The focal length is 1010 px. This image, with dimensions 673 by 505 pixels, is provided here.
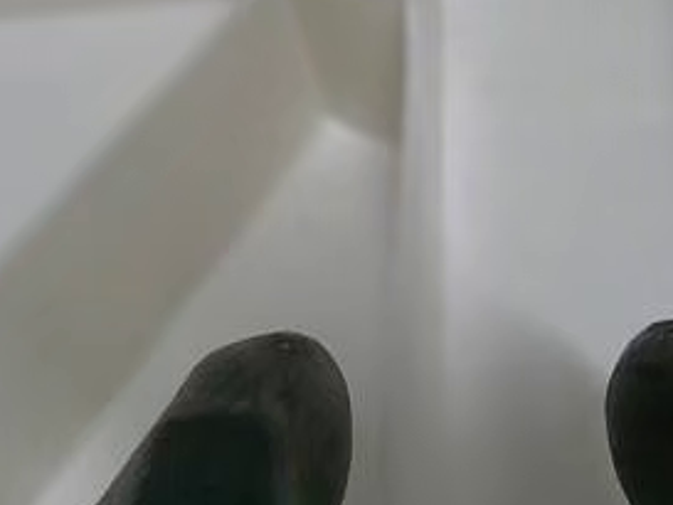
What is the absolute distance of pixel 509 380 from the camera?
122 millimetres

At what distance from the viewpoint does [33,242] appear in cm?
13.0

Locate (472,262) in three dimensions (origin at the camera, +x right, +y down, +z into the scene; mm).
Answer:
(18, 1, 134)

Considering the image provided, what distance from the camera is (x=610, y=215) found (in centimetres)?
13.3

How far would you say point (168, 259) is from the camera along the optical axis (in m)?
0.139

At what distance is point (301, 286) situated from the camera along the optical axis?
14.0 cm

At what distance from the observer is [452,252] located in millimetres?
135

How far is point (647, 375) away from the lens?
8.7cm

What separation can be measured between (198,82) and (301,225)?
2.5cm

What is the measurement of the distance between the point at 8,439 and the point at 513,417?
0.063 metres

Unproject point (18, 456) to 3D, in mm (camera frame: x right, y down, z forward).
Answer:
(-40, 26, 126)

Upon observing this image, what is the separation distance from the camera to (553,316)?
4.98 inches
